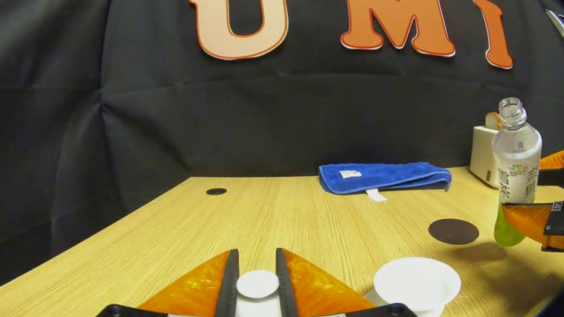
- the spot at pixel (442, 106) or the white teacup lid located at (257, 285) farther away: The spot at pixel (442, 106).
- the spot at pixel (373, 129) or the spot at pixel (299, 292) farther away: The spot at pixel (373, 129).
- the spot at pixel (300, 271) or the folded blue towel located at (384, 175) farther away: The folded blue towel located at (384, 175).
